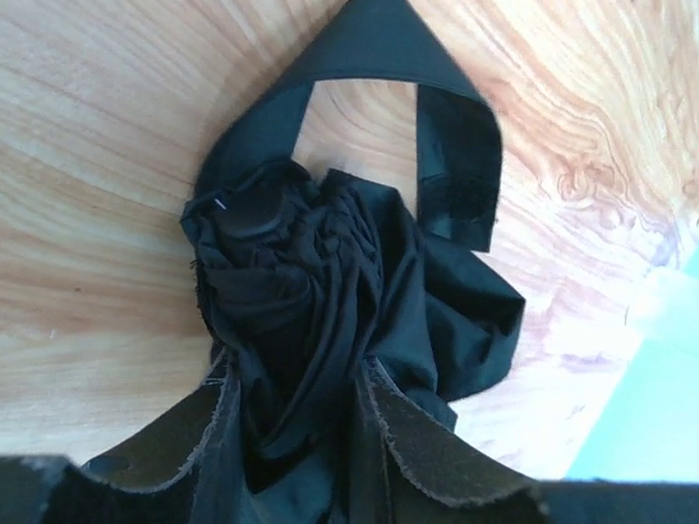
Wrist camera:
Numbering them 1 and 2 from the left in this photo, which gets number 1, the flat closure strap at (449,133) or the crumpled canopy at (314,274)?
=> the crumpled canopy
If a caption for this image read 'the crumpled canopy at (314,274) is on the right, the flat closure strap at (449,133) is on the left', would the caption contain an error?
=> yes
